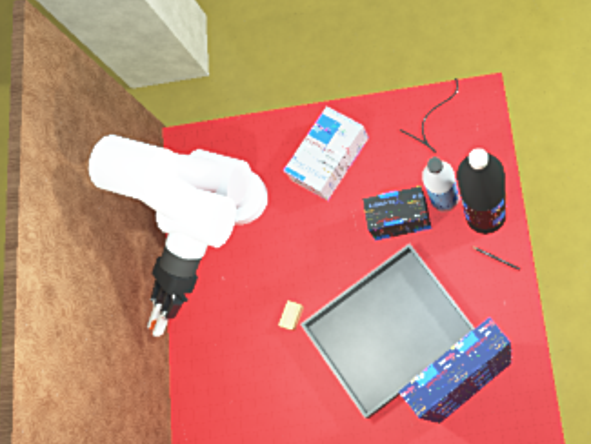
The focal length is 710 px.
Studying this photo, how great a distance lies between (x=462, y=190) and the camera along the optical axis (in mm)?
1244

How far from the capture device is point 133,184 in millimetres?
1212

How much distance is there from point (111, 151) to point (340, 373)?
0.597 meters

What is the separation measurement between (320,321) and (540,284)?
100.3 centimetres

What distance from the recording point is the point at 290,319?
4.891 ft

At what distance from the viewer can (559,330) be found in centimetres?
212.1

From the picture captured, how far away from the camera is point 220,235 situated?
4.328ft

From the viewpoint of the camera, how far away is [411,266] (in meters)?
1.466

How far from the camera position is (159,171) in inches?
48.45

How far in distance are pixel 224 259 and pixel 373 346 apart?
0.381 metres

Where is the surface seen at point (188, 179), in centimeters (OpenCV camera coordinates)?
(-18.3, -7.4, 134.2)

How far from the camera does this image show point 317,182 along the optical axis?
1.516 meters

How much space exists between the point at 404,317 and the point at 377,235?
0.586 ft

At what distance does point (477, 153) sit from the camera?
1.175 m

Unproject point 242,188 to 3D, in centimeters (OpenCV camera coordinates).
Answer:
(-10.1, -6.7, 150.7)

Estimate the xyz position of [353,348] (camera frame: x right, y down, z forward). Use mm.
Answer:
(117, 257, 1451)

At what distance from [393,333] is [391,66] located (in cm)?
138.6
